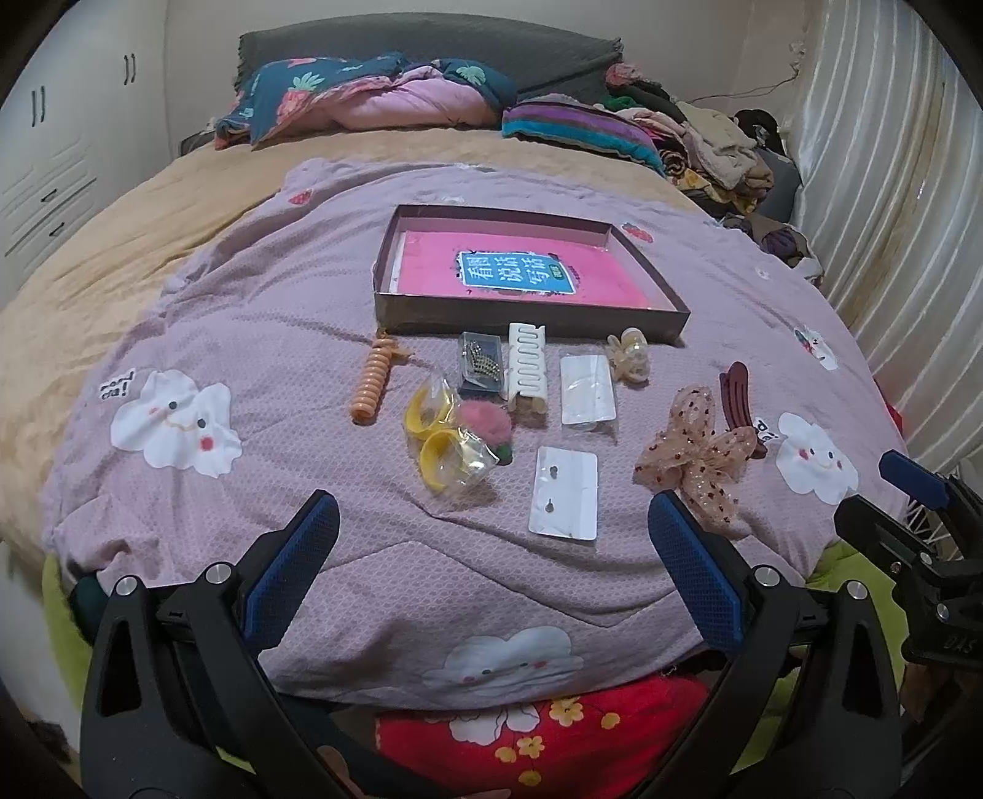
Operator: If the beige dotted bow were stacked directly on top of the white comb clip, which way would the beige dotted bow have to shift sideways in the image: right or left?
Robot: Left.
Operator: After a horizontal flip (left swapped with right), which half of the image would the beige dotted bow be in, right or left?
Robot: Left.
